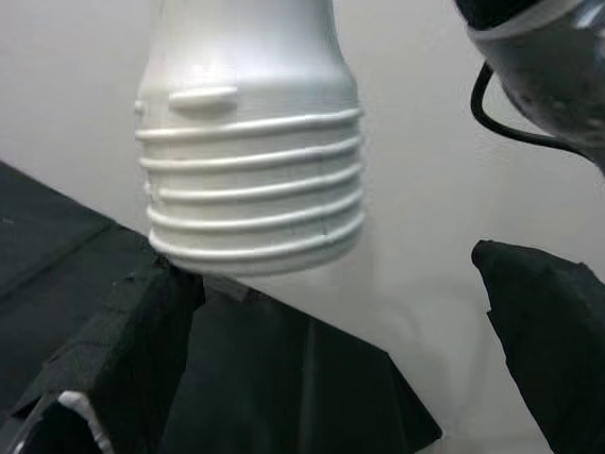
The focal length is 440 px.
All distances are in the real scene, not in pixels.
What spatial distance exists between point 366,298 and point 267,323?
107 millimetres

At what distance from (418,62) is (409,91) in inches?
0.92

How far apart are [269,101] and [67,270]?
0.874 ft

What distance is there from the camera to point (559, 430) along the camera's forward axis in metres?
0.073

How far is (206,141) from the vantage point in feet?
0.258

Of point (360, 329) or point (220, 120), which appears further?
point (360, 329)

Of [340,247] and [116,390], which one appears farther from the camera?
[340,247]

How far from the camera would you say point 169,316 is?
3.20 inches

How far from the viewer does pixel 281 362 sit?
1.031ft

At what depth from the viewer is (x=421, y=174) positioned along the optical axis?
36.6cm

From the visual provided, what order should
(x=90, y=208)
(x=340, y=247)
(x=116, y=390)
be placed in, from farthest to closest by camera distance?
(x=90, y=208) → (x=340, y=247) → (x=116, y=390)

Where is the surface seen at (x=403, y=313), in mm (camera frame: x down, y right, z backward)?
(82, 97, -414)

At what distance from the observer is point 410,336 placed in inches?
16.66

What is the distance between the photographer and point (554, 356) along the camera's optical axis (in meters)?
0.075

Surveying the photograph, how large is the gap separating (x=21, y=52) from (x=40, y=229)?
14.1 cm

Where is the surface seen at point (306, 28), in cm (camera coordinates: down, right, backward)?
(-3.8, 0.1, -8.2)

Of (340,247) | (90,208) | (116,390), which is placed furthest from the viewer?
(90,208)

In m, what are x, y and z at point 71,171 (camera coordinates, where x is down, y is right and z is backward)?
(-0.047, -0.193, -0.362)

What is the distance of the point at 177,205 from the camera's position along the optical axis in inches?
3.28

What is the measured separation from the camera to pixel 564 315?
73mm

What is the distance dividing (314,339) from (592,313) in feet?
1.016

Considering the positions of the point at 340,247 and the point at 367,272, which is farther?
the point at 367,272

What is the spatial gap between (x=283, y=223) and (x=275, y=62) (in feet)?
0.096
